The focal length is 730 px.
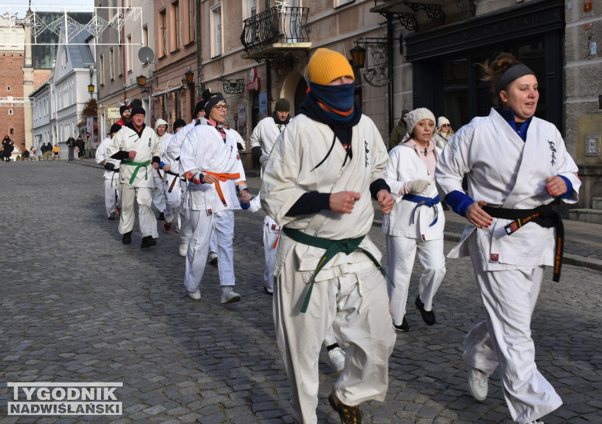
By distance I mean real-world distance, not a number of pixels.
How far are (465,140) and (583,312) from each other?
3.07 meters

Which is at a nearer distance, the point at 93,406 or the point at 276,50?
the point at 93,406

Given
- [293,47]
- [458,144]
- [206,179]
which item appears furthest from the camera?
[293,47]

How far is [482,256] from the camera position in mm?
3795

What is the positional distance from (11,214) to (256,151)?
8.40m

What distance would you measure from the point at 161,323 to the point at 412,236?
221 cm

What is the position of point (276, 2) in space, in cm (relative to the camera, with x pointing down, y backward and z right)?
(-677, -2345, -79)

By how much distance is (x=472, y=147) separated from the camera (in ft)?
12.7

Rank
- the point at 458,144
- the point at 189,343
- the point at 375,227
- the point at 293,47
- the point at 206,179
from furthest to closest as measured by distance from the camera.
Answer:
the point at 293,47
the point at 375,227
the point at 206,179
the point at 189,343
the point at 458,144

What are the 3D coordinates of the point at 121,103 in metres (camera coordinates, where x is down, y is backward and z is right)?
(-6.52, -43.53, -10.70)

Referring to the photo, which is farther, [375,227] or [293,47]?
[293,47]

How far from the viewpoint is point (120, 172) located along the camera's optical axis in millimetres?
11117

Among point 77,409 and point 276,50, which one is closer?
point 77,409

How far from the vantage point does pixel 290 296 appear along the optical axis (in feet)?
11.6

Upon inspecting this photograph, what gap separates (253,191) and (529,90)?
16027 mm

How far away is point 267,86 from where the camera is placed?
2481cm

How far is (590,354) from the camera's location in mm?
4977

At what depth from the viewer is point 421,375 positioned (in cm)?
462

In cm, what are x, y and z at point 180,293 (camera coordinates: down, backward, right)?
(82, -732, -121)

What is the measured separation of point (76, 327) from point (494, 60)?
3934 mm

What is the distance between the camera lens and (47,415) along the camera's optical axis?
4.09 meters

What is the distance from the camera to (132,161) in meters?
10.9

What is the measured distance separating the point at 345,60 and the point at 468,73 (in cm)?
1292
